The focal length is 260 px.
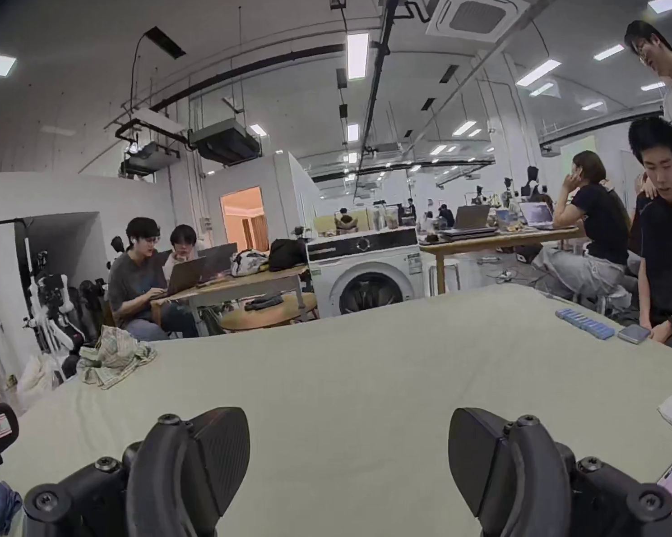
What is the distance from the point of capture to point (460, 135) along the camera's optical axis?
650.0 centimetres

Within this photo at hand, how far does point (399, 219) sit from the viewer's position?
1.444 metres

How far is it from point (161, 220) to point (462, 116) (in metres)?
8.259

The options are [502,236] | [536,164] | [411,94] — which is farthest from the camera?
[411,94]

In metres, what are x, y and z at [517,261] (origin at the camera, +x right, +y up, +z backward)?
(2.922, 0.186, -3.471)

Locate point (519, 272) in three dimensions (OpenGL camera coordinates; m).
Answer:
(2.512, 0.003, -2.948)

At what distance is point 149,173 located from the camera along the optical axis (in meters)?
4.919

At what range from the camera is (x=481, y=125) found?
557.7cm

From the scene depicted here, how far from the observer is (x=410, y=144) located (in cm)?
730.0

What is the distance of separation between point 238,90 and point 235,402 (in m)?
6.833

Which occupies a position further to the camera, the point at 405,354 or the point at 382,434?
the point at 405,354

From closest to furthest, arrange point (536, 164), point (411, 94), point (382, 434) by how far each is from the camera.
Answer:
point (382, 434) → point (536, 164) → point (411, 94)

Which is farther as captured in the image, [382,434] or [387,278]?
[387,278]

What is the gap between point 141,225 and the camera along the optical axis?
1.416 m

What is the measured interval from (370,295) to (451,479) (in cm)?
115.0

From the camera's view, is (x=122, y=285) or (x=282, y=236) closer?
(x=122, y=285)

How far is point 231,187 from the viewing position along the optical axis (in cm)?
589.9

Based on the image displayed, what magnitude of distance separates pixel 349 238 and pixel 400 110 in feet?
24.840

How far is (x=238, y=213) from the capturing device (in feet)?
19.989

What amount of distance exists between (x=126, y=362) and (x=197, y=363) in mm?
300

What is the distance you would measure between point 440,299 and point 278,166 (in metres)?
5.901

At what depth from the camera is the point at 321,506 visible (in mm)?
220

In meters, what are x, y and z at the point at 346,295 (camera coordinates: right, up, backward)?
(0.057, -0.141, -1.357)
